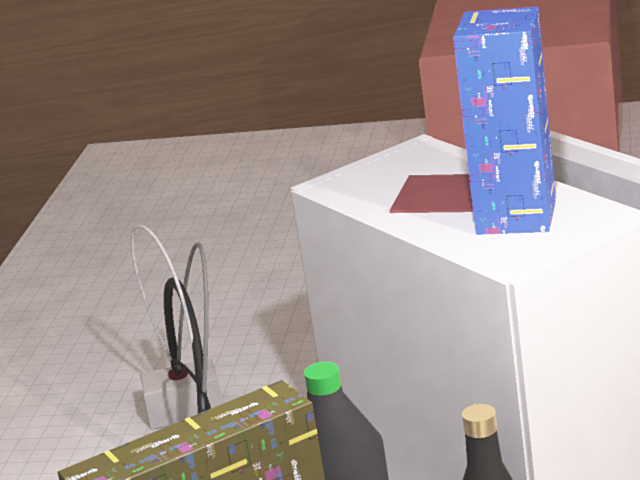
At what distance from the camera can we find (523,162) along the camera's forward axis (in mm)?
1560

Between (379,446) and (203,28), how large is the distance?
2.511 meters

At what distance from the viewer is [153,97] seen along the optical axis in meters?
3.935

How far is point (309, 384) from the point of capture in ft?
4.767

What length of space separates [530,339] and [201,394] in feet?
1.559

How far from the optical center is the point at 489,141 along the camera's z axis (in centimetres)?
155.8

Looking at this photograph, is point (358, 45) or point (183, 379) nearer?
point (183, 379)

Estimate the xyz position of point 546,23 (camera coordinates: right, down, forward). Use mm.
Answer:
(348, -332, 2594)

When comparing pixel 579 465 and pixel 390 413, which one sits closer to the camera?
pixel 579 465

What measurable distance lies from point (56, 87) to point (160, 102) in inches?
9.52

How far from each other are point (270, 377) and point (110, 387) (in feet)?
0.681

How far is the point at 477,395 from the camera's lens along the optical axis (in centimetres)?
160.5

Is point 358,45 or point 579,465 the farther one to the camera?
point 358,45

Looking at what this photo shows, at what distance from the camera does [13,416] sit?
2110 mm

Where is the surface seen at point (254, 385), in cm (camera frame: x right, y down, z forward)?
(-8.1, 18.0, 209.5)

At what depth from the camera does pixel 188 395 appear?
6.631ft

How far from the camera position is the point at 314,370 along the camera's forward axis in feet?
4.792
